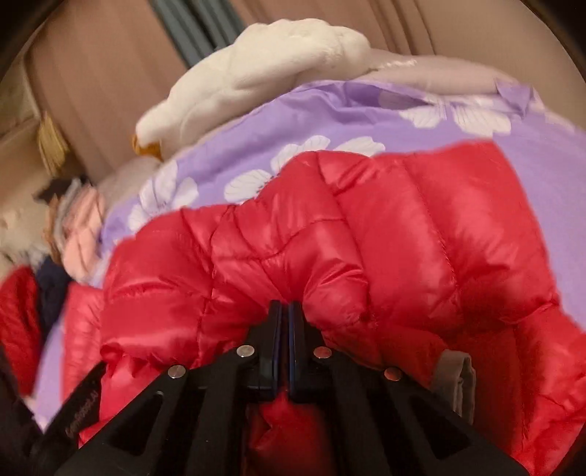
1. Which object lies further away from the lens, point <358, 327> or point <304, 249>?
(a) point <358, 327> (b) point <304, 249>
b
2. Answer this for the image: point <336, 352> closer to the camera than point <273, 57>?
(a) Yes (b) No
a
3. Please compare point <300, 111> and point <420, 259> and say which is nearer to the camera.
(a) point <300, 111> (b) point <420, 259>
b
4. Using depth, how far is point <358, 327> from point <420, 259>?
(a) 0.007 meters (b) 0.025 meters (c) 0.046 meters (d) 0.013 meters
c
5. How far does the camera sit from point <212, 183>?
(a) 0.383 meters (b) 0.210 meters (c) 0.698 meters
a
